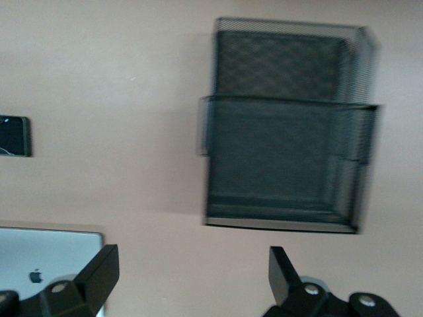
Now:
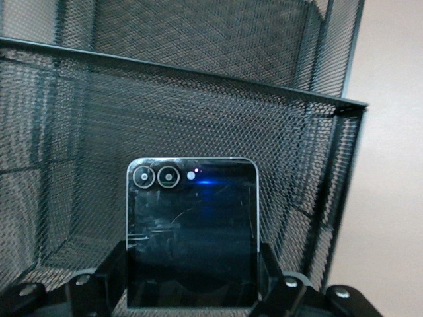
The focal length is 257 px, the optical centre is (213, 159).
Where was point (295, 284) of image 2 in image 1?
on the gripper
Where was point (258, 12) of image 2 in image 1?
[312, 50]
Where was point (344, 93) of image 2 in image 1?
[369, 99]
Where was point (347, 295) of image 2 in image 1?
on the gripper
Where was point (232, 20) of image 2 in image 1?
[297, 57]
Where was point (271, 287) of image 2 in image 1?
on the gripper
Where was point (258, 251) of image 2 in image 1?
on the gripper
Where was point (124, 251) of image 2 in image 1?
on the gripper
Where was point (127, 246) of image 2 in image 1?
on the gripper
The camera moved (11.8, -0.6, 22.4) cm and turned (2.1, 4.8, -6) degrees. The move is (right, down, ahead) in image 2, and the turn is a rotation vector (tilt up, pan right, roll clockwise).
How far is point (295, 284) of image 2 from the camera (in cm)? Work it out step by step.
Match in image 1: it moves with the camera, so can't triangulate
Estimated depth ≈ 10.8 cm
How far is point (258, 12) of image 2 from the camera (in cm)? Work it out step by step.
Match in image 1: (312, 50)
Lens distortion: small
With the camera's turn undone = (312, 50) rotated by (-2.1, -4.8, 6) degrees = (297, 73)
Parallax in y = 73 − 12 = 61 px
Pixels from centre = 73 − 159 = -86 px
Depth = (focal length × move down − pixels from centre × move ahead) / parallax = (257 × (-0.6) − (-86) × 22.4) / 61 = (-154.2 − (-1926.4)) / 61 = 1772.2 / 61 = 29.1 cm
